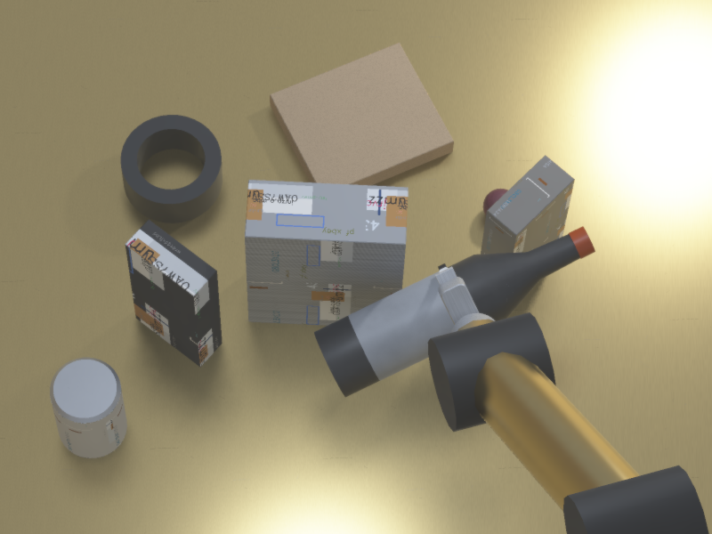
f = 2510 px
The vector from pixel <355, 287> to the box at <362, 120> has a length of 0.26 metres.
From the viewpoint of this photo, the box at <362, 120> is 2.85 metres away.
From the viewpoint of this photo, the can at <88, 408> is 2.60 metres away.
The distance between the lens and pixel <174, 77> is 2.90 metres.
